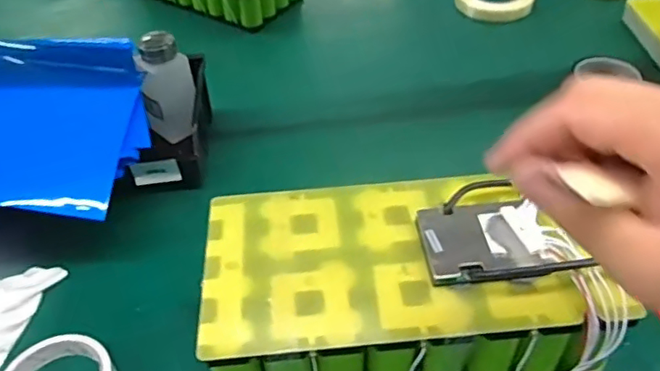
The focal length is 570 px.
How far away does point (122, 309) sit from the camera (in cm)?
52.7

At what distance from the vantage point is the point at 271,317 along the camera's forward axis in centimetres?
35.7

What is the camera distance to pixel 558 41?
0.864 meters

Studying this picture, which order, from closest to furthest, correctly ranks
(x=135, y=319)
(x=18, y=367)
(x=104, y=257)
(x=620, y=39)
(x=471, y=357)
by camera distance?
(x=471, y=357)
(x=18, y=367)
(x=135, y=319)
(x=104, y=257)
(x=620, y=39)

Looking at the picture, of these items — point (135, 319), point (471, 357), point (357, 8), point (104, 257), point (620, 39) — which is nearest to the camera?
point (471, 357)

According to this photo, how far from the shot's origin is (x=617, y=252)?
21.9 cm

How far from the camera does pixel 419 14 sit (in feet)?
3.289

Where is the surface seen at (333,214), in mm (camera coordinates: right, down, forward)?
(3, 22, 418)

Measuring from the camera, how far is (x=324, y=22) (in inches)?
39.48

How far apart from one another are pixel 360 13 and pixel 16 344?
755mm

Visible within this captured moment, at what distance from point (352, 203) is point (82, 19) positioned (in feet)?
2.413

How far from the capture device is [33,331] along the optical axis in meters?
0.514

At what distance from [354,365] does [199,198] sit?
34.7 centimetres

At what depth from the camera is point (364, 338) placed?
1.136ft

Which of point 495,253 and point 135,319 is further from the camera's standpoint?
point 135,319

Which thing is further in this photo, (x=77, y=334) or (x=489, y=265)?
(x=77, y=334)

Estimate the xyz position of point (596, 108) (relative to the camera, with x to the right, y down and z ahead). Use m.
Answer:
(0.103, -0.030, 0.220)

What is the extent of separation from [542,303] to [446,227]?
79 millimetres

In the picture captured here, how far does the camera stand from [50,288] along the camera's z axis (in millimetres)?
548

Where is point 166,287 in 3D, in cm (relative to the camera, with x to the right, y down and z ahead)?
(-15.7, 9.8, 54.5)

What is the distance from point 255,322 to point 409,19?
0.775 m

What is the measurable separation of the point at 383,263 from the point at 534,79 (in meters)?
0.604

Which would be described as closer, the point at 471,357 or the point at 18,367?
the point at 471,357
